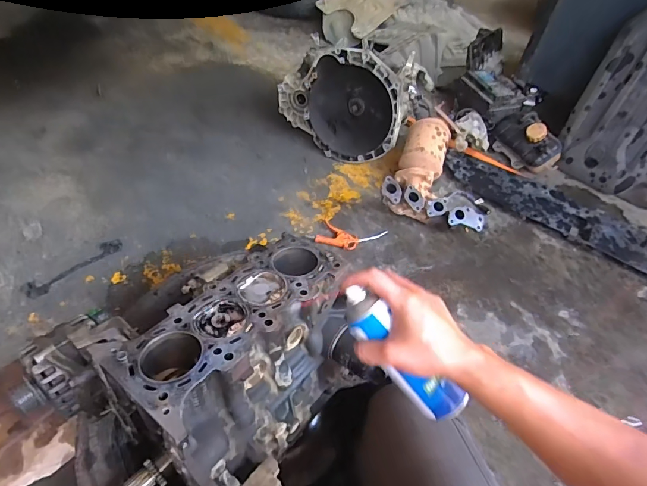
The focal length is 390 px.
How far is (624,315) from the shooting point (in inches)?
42.72

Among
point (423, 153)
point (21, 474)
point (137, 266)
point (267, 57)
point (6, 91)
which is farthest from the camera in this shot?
point (267, 57)

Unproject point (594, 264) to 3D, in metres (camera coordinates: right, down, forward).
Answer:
(0.833, 0.067, 1.196)

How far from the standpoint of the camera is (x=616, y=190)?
1.366 metres

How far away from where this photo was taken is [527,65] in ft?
5.168

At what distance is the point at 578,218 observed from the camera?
49.73 inches

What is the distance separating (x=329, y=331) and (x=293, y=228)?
1.839 ft

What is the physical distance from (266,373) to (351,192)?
32.37 inches

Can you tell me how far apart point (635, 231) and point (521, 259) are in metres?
0.445

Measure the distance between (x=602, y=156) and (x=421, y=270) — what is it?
2.684 feet

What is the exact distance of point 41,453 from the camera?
0.740 metres

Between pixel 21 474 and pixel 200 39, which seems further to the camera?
pixel 200 39

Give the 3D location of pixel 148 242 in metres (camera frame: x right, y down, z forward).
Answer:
(-0.491, -0.003, 1.094)

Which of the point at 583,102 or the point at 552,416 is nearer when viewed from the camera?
the point at 552,416

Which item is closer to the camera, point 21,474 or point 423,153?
point 21,474

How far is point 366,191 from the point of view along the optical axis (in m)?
1.309

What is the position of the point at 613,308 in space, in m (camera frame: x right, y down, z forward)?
(0.816, 0.185, 1.095)

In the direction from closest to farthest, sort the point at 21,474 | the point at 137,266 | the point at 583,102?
1. the point at 21,474
2. the point at 137,266
3. the point at 583,102

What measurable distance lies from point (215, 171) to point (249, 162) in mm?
120

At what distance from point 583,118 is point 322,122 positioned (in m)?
0.918

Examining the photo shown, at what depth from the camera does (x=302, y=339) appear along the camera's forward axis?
2.077 ft

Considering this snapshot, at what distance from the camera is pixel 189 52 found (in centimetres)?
188.1

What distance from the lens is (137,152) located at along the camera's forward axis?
132.8cm
